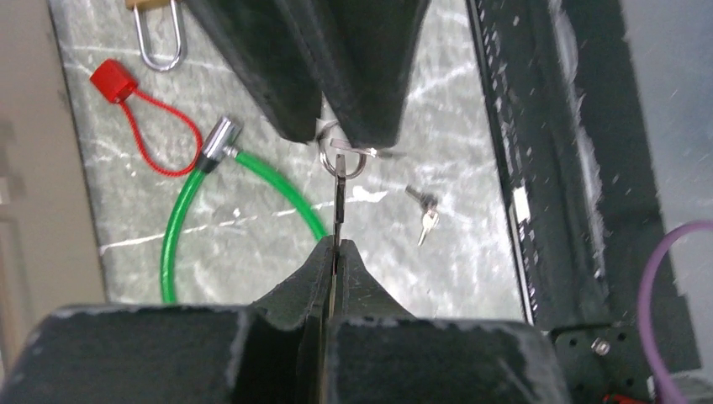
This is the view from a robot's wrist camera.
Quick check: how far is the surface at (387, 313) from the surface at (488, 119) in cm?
29.7cm
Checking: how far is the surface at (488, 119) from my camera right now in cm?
33.2cm
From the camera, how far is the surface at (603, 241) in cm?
31.6cm
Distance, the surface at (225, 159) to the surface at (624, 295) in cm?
39.1cm
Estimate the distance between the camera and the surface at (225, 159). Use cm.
36.6cm
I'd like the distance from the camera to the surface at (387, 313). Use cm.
7.6cm
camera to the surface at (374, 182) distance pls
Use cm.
34.7cm
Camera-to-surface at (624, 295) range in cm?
31.5cm
